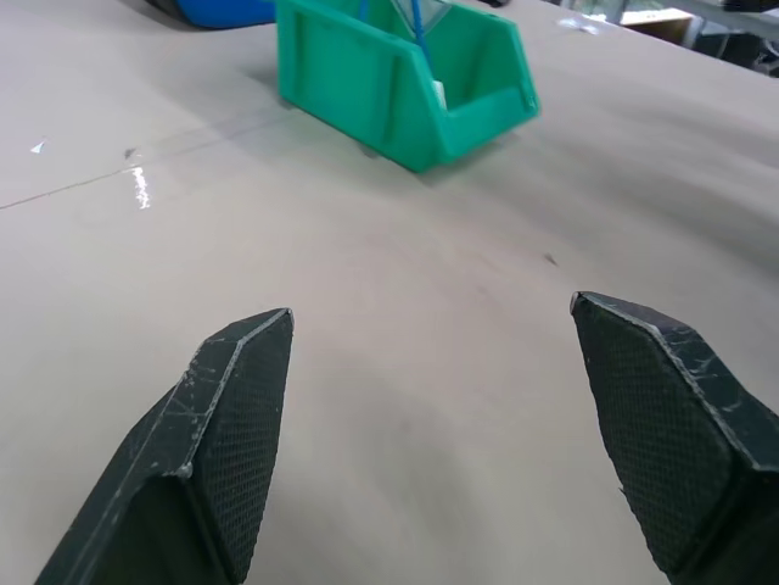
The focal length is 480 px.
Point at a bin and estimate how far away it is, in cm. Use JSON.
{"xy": [353, 72], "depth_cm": 29.3}
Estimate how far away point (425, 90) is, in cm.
26.4
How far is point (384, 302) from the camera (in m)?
0.22
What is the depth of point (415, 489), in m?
0.15
